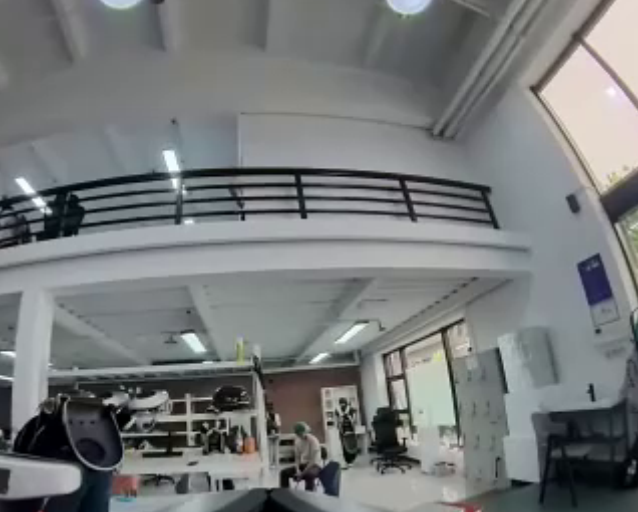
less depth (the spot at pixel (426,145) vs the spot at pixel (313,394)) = The spot at pixel (426,145).
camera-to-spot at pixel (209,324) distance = 4.04 meters.
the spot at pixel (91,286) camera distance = 2.24 meters.
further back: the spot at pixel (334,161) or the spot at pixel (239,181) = The spot at pixel (334,161).
